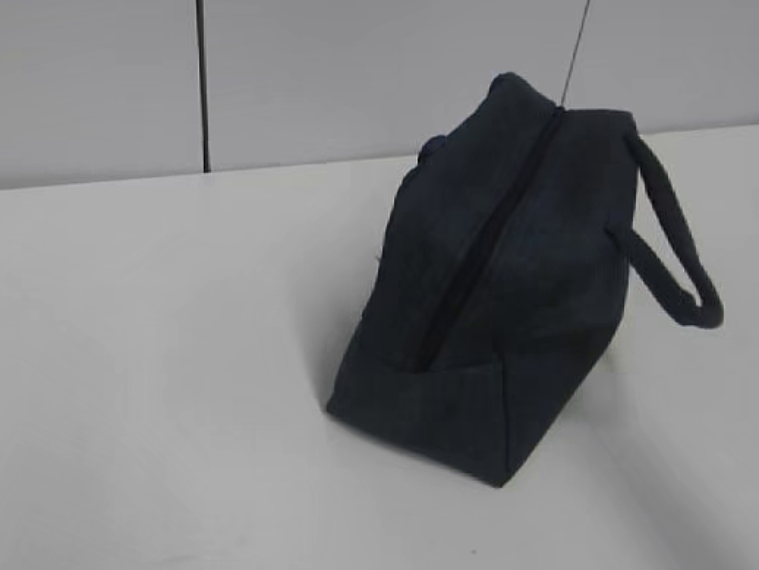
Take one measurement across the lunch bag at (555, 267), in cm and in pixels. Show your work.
Physical size ~ 21.7 cm
Edges: (483, 483), (609, 110)
Size in the image = sqrt((609 - 483)**2 + (483 - 110)**2) = 394 px
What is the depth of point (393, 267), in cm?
37.2
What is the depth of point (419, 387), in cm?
39.6
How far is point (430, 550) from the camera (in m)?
0.390
